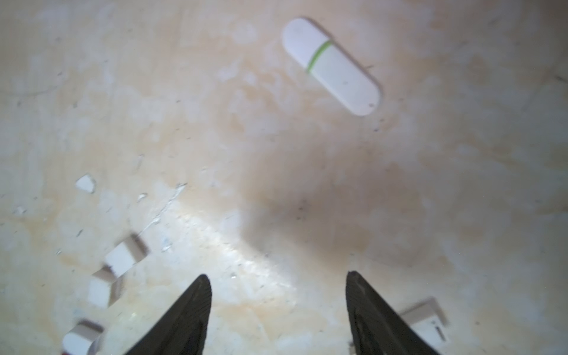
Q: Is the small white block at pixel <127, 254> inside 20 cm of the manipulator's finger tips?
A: yes
